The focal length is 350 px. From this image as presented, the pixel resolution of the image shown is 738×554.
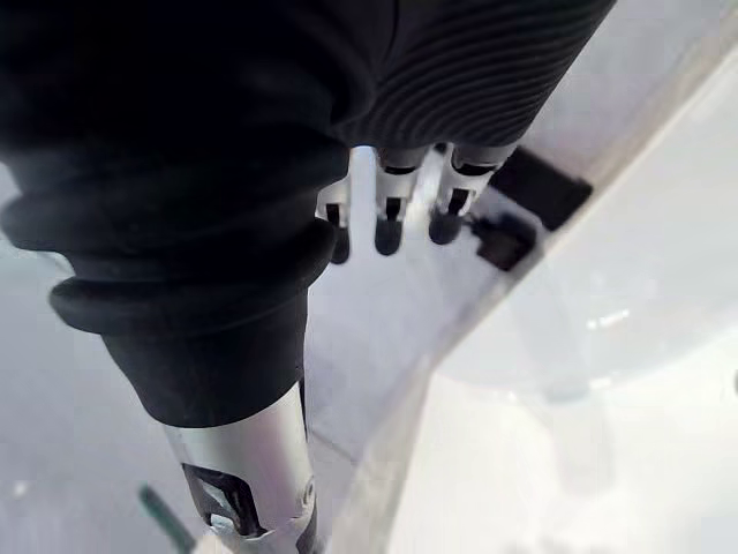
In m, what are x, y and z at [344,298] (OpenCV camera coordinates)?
(-0.023, 0.014, 0.526)

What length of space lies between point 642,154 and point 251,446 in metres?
0.306

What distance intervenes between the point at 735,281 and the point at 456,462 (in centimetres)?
25.5

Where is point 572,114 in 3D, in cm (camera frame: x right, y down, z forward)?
(20.4, -16.6, 33.3)

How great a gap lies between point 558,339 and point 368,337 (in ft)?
0.934

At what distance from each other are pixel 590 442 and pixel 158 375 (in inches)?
12.42

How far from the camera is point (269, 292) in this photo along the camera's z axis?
56 millimetres

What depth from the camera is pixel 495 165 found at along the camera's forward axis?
0.443 ft

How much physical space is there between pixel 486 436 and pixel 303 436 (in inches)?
12.45

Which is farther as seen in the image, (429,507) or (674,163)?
(429,507)

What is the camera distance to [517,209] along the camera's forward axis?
35.2 centimetres

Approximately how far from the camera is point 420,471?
0.323m

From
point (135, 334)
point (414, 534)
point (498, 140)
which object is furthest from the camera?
point (414, 534)

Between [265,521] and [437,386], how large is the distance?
0.336 meters

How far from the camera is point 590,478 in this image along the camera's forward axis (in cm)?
24.5

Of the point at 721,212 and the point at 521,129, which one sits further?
the point at 721,212

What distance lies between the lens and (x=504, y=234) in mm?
343

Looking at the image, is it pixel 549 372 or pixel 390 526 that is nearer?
pixel 390 526

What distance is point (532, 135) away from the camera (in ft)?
1.153

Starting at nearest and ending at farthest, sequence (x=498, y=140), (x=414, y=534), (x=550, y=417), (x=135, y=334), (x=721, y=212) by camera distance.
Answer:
(x=135, y=334) → (x=498, y=140) → (x=721, y=212) → (x=414, y=534) → (x=550, y=417)

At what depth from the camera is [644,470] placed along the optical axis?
219 millimetres

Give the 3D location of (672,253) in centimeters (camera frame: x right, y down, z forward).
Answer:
(22.7, -2.5, 25.1)

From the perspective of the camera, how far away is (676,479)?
198mm
